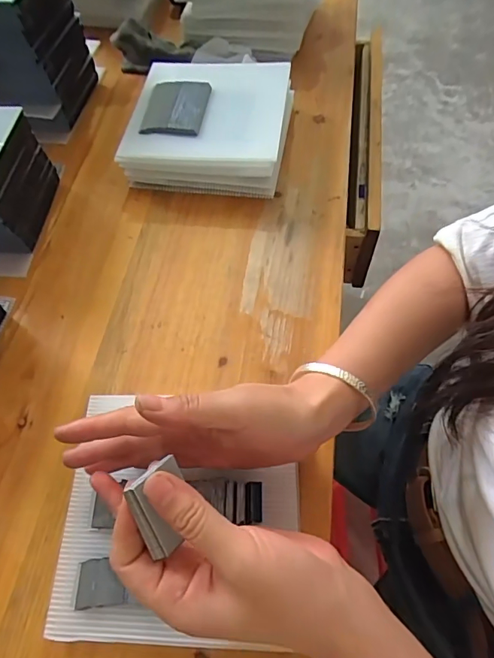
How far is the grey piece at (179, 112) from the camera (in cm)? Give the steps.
Opposite edges: (138, 132), (209, 84)
True size ≈ 9.0 cm
Size in pixels = √((209 − 138)² + (132 − 84)²) = 86 px
Focal length ≈ 440 px
Depth = focal length × true size / size in pixels = 440 × 9.0 / 86 = 46.0 cm
